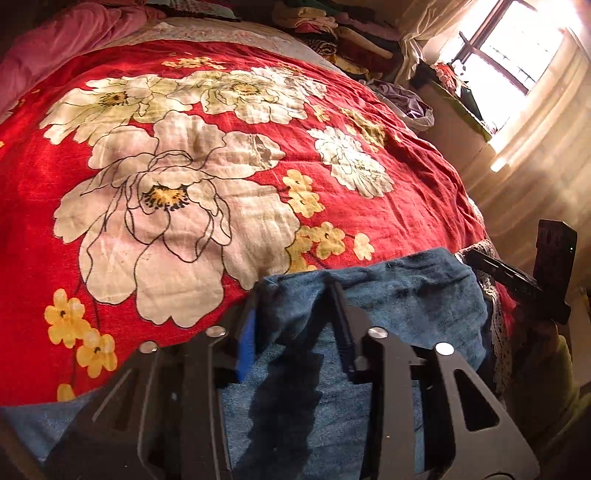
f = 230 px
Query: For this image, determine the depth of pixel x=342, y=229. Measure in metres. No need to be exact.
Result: Roughly 0.17 metres.
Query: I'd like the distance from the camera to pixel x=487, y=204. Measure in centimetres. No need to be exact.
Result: Somewhere near 105 centimetres.
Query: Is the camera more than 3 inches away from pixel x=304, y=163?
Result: yes
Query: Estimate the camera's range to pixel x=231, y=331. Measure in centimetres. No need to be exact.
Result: Approximately 8 centimetres.
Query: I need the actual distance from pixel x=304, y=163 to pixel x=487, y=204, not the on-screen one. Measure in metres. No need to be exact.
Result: It comes to 1.50 metres.
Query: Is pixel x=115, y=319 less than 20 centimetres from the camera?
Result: yes
